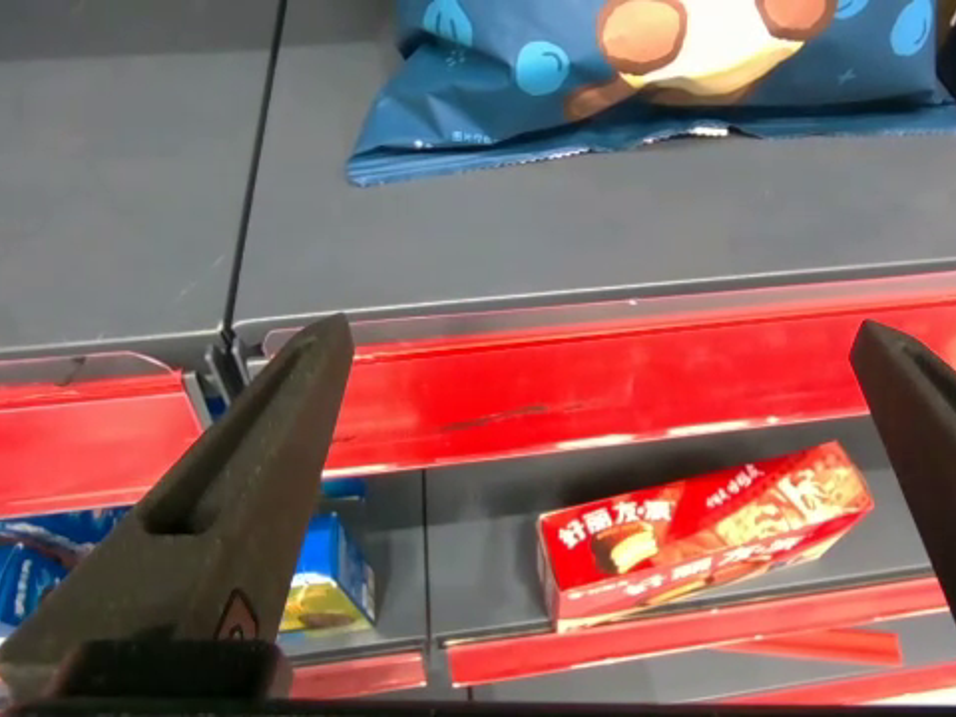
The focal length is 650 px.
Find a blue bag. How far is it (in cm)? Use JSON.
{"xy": [622, 58], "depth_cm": 17.7}
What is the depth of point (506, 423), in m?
0.190
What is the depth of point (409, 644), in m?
0.512
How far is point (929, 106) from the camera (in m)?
0.231
